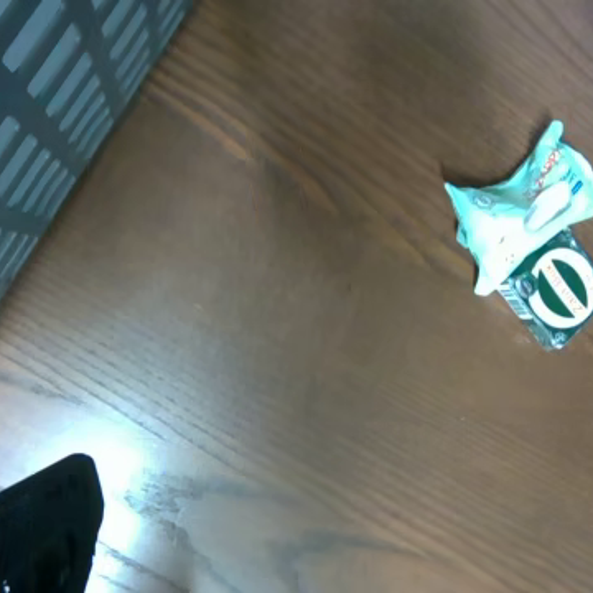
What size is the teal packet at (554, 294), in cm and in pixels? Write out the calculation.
Real span ≈ 6.5 cm
Opposite edges: (523, 320), (592, 264)
Span in pixels = √((592 - 523)² + (320 - 264)²) = 89 px
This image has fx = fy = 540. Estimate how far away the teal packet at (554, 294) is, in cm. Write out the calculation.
Distance = focal length · real span / span in pixels = 540 · 6.5 / 89 = 39.4 cm
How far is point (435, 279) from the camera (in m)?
0.378
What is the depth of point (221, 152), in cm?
34.4
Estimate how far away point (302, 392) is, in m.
0.357
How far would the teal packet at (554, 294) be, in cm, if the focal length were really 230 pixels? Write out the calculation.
Distance = focal length · real span / span in pixels = 230 · 6.5 / 89 = 16.8 cm
